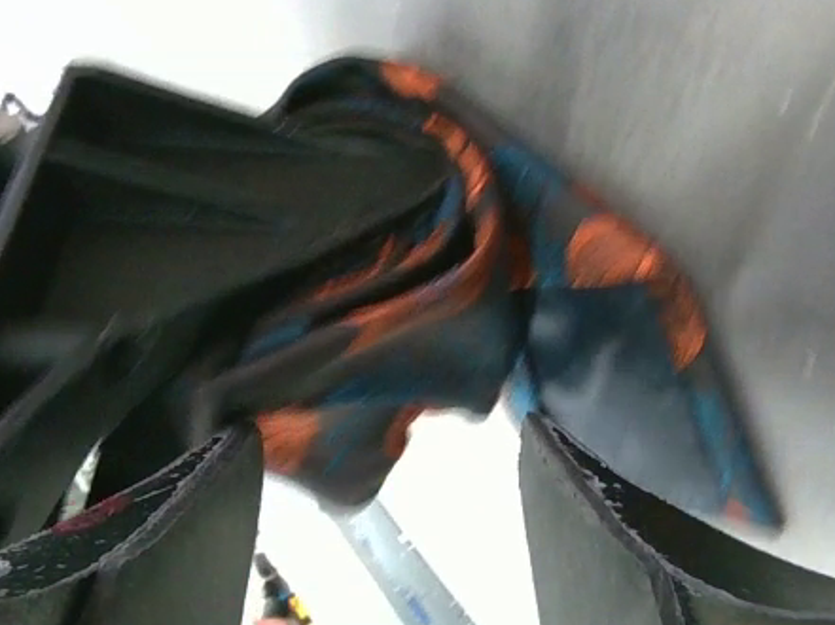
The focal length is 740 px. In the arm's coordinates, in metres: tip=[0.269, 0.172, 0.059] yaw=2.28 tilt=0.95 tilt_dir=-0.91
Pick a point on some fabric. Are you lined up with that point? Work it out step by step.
Fabric: at (515, 286)
Going straight down, the gripper lands at: (498, 367)
Gap right in the picture ≈ -0.009 m (measured parallel to the ground, though from here the point appears right of the landing spot)
Gap up in the picture ≈ 0.011 m
Picture right, in the arm's axes = (cos(yaw), sin(yaw)) = (cos(2.28), sin(2.28)) = (-0.651, 0.759)
Picture up, in the arm's axes = (-sin(yaw), cos(yaw)) = (-0.759, -0.651)
Move = gap right × picture right + gap up × picture up = -0.009 × (-0.651, 0.759) + 0.011 × (-0.759, -0.651) = (-0.002, -0.014) m
Target = tip + move = (0.269, 0.172) + (-0.002, -0.014) = (0.267, 0.158) m
Length of the move = √((-0.002)² + (-0.014)²) = 0.014 m
Lined up (within 0.02 m)? 0.014 < 0.02, so yes
